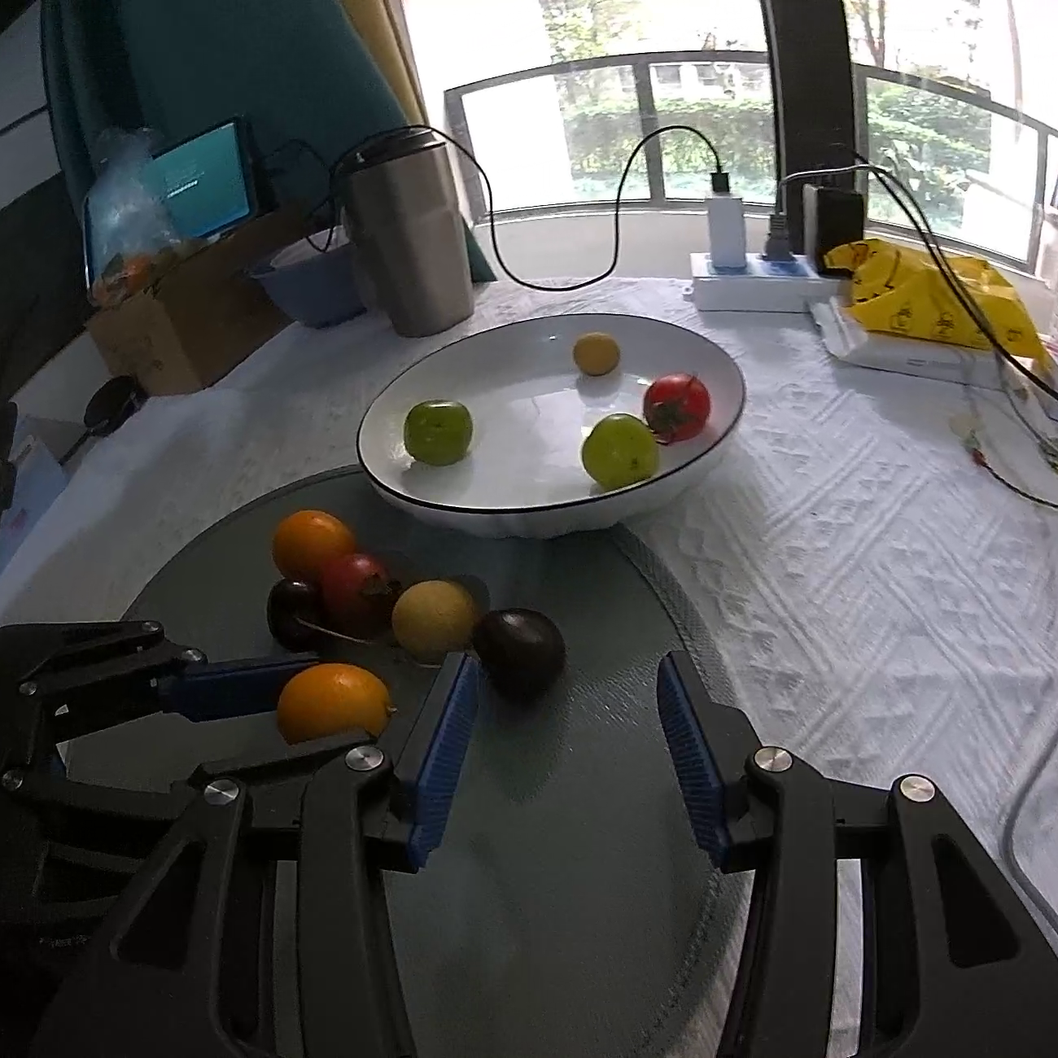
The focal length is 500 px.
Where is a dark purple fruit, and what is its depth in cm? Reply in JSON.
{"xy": [521, 644], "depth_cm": 13.6}
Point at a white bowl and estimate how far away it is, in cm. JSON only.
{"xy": [521, 479], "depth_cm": 21.4}
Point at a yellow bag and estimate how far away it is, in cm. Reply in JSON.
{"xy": [900, 291], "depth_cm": 20.9}
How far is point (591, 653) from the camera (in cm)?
15.6
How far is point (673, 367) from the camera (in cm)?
24.8
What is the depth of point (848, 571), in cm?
16.0
